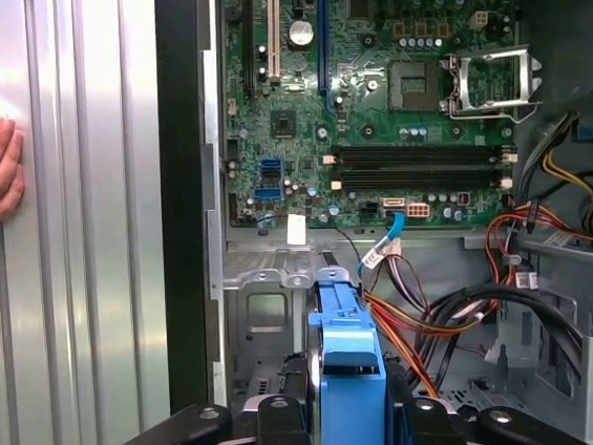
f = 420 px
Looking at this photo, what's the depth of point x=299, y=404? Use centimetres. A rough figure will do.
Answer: Roughly 11 cm.
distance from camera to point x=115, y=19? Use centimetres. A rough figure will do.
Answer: Roughly 36 cm.
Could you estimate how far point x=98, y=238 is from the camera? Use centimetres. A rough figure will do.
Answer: Roughly 37 cm.
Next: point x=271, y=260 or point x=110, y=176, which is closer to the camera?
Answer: Point x=271, y=260.
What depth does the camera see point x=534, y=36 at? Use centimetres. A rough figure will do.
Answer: Roughly 33 cm.
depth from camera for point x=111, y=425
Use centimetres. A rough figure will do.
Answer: Roughly 38 cm.
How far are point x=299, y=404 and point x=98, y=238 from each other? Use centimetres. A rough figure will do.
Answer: Roughly 32 cm.
